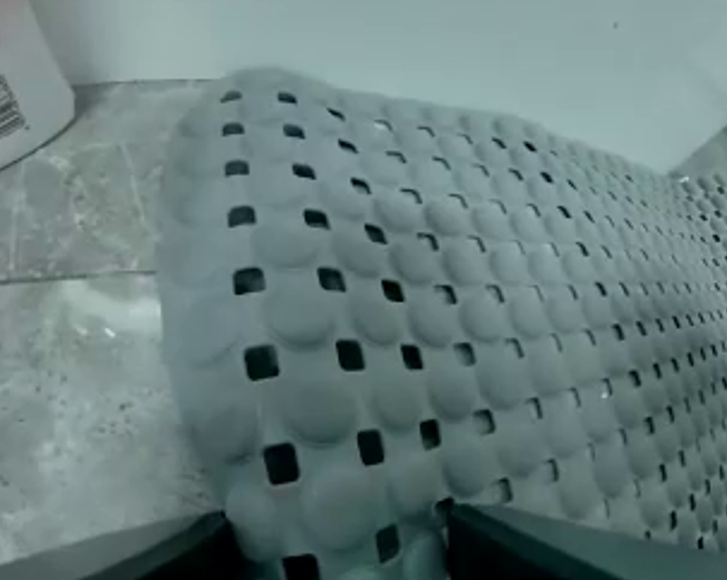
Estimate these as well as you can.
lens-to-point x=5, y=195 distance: 0.111 m
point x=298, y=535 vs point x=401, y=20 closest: point x=298, y=535
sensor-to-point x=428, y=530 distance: 0.087 m
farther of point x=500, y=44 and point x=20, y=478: point x=500, y=44
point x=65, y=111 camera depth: 0.131 m
